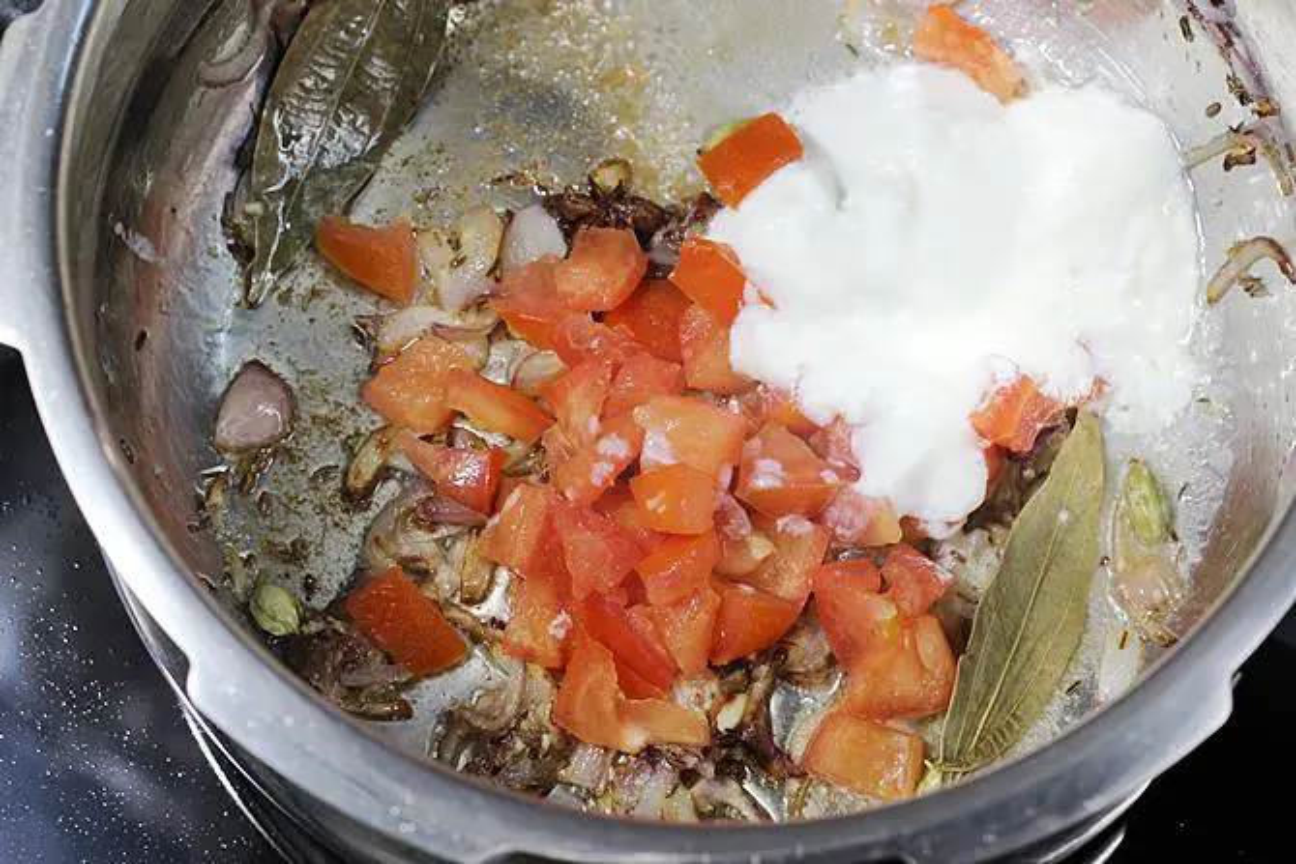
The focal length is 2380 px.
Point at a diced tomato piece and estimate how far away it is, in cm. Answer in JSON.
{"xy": [407, 623], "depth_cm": 38.3}
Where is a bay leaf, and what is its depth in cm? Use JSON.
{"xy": [1030, 607], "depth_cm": 38.3}
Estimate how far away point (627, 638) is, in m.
0.377
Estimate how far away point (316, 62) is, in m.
0.417
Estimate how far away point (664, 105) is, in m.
0.429
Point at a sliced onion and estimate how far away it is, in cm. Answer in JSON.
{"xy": [254, 410], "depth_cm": 40.1}
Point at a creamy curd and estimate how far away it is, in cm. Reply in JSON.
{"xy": [966, 267], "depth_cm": 40.1}
